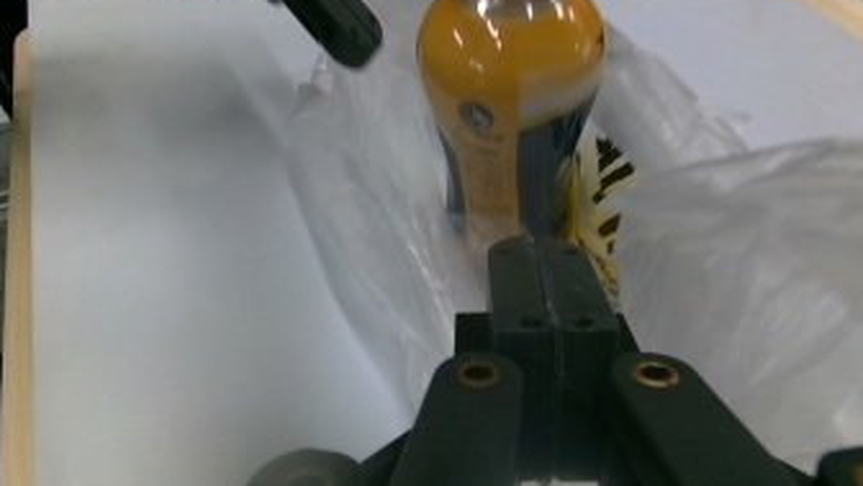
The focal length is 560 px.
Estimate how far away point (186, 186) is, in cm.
30.6
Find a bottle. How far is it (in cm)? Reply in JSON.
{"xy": [512, 32], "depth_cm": 15.5}
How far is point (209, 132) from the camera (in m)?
0.329
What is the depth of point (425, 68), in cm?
17.2
